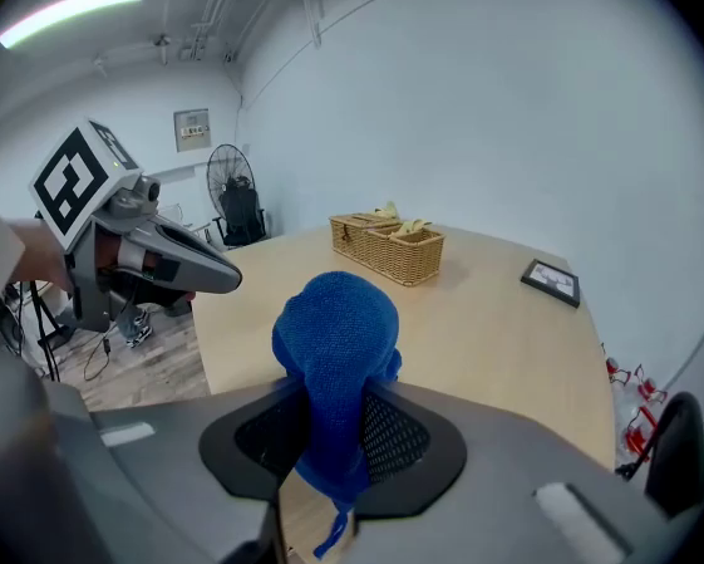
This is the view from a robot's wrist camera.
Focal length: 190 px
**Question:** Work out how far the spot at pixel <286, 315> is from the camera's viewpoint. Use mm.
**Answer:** Roughly 101 millimetres from the viewpoint.

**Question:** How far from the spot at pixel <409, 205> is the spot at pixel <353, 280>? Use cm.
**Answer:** About 99.4 centimetres, straight-line.

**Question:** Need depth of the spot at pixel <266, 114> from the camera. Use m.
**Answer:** Its depth is about 1.493 metres.

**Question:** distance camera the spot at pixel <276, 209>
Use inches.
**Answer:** Depth: 78.4 inches.

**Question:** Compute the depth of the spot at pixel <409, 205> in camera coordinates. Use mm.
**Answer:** Estimated at 959 millimetres.

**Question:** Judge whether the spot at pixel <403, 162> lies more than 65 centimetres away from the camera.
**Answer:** Yes

